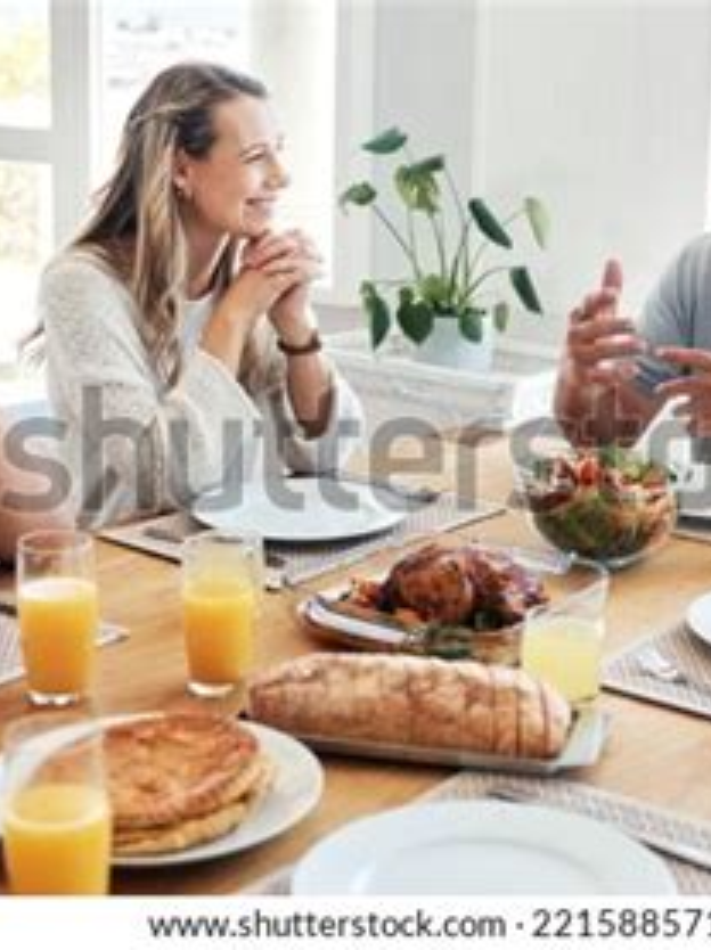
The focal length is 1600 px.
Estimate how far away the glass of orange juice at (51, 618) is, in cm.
132.9
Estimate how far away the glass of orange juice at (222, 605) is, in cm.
137.7
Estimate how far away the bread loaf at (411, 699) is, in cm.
123.8
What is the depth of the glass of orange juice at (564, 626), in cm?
133.7
